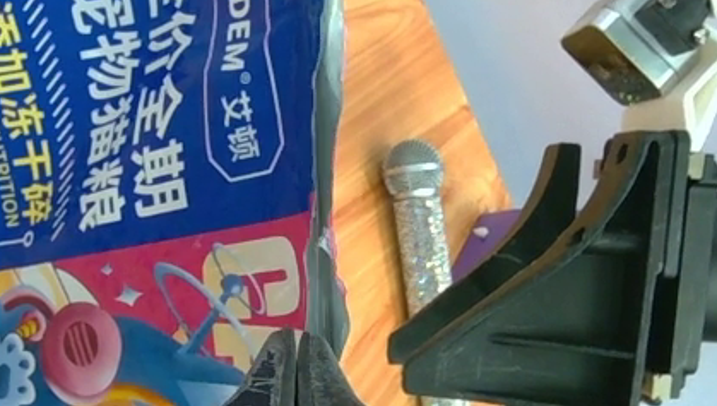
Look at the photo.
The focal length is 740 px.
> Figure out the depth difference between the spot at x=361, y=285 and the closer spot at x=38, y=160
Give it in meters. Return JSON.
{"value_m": 0.351}
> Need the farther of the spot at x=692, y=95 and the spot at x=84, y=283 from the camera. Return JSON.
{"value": "spot at x=692, y=95"}
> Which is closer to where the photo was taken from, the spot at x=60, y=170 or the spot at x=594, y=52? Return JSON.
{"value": "spot at x=60, y=170"}
